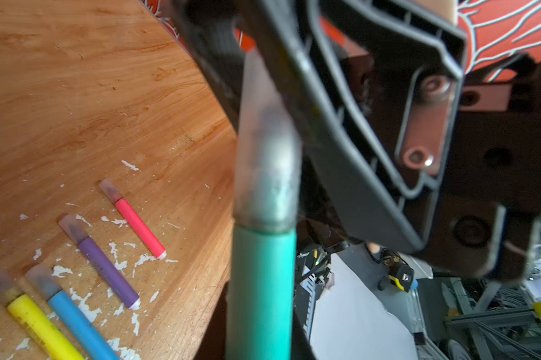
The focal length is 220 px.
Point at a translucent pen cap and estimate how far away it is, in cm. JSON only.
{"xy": [45, 283], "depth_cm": 23.0}
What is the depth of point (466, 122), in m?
0.073
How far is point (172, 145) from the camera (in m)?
0.437
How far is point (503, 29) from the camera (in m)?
0.453
